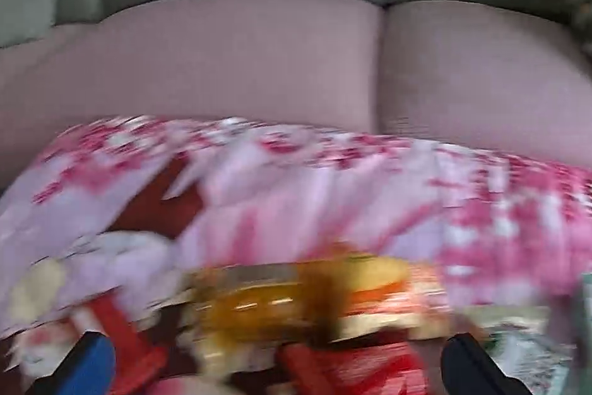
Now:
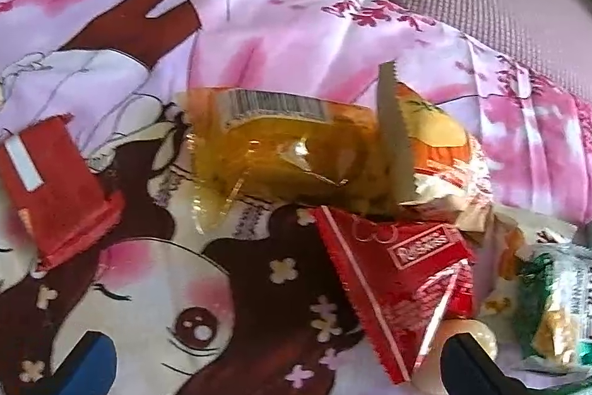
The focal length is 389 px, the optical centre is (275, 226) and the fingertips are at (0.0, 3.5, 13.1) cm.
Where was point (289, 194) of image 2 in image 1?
[281, 335]
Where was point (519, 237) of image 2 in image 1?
[480, 333]
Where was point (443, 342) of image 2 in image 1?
out of view
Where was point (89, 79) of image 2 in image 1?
[129, 258]
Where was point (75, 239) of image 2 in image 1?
[131, 378]
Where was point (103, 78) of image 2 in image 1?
[140, 256]
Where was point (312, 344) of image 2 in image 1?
out of view
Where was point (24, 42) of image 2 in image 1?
[75, 224]
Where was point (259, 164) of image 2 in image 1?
[250, 321]
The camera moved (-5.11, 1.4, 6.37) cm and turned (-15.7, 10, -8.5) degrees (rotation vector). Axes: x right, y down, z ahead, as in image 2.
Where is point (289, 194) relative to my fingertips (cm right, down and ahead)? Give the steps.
Same point in image 1: (281, 335)
Lens distortion: small
Without the rotation = (281, 335) rotated by (15.7, -10, 8.5) degrees = (205, 221)
Disparity in x = 205 - 289 = -84 px
Pixels from centre = 205 - 275 = -70 px
Depth = (focal length * move right - pixels from centre * move ahead) / disparity = (389 * (-5.11) - (-70) * 6.37) / (-84) = (-1987.79 - (-445.9)) / (-84) = -1541.89 / (-84) = 18.4 cm
Right of the camera = (x - centre x) * depth / focal length = (289 - 275) * 18.4 / 389 = 0.7 cm
Down from the camera = (y - centre y) * depth / focal length = (194 - 226) * 18.4 / 389 = -1.5 cm
Offset = (right, down, depth) - fingertips = (0.7, -1.5, 18.4) - (0.0, 3.5, 13.1) = (0.7, -5.0, 5.3) cm
Would the fingertips close on that exact spot? no
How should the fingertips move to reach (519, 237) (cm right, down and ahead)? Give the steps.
Same point in image 1: (480, 333)
Lens distortion: too large to triangulate
Depth: about 18.3 cm
Right of the camera: about 13.4 cm
Down from the camera: about 0.6 cm
Offset = (right, down, depth) - fingertips = (13.4, 0.6, 18.3) - (0.0, 3.5, 13.1) = (13.4, -2.9, 5.2) cm
Would the fingertips close on that exact spot? no
